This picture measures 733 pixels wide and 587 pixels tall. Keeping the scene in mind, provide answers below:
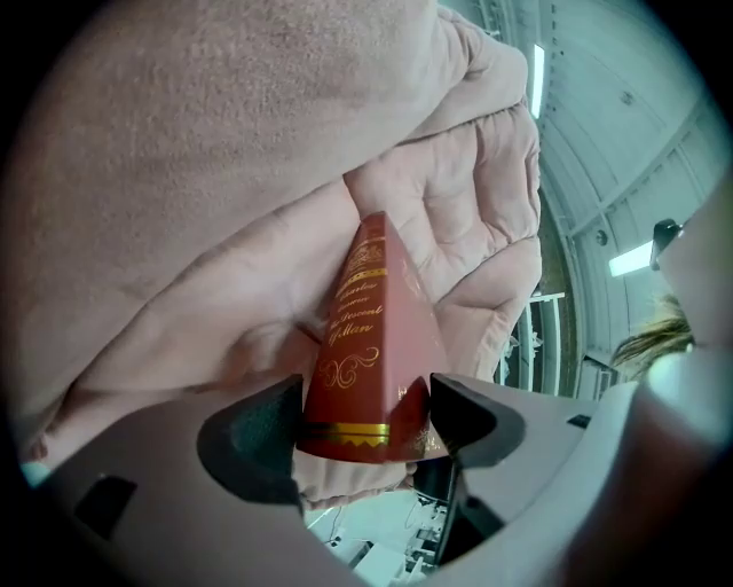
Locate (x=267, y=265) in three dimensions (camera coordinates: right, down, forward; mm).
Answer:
(-69, -16, 108)

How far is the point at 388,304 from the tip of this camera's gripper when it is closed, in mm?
43

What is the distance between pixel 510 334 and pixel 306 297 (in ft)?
1.607

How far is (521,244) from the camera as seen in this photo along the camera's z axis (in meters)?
0.409

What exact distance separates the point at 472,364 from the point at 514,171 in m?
0.417

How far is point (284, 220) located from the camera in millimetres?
119

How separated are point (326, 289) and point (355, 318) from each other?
0.080m

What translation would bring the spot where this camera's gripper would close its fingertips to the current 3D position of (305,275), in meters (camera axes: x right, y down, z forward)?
(-0.065, -0.065, 0.040)

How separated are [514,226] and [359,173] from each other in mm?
414

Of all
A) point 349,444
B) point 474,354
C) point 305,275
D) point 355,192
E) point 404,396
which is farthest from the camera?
point 474,354

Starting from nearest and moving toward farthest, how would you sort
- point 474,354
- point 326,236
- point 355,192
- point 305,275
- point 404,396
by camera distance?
point 404,396 → point 305,275 → point 326,236 → point 355,192 → point 474,354

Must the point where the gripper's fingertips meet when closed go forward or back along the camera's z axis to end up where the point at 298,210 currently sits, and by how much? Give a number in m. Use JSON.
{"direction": "forward", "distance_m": 0.021}

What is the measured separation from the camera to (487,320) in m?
0.355

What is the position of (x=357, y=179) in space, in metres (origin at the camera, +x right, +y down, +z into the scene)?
(-0.016, -0.157, 0.225)

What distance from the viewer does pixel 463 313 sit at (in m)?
0.377

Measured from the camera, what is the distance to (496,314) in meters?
0.367

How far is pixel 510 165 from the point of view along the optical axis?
10.32 inches

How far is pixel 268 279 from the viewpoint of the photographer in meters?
0.110

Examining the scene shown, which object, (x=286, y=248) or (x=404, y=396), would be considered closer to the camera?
(x=404, y=396)

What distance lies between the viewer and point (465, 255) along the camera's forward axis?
37.6 cm

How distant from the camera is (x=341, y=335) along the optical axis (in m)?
0.107

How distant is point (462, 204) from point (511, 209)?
0.144 m

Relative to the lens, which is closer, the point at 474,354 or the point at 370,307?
the point at 370,307

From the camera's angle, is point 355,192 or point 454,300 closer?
point 355,192

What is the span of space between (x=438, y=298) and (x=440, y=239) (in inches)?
5.52

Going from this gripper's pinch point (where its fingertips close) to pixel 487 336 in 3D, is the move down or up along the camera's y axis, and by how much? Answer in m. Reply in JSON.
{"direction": "down", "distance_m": 0.052}

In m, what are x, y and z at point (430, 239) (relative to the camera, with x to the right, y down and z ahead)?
(0.130, -0.106, 0.352)
